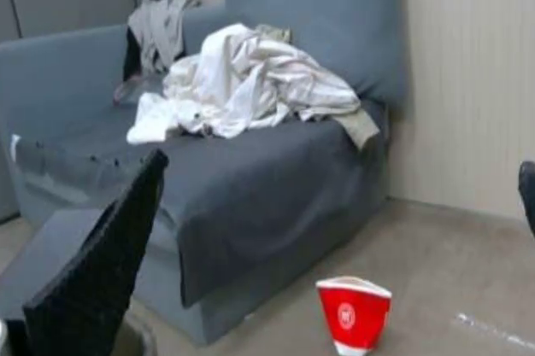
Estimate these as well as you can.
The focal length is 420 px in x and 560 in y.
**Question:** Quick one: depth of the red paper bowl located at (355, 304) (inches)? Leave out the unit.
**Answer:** 31.0

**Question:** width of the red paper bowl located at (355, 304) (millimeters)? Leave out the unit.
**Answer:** 125

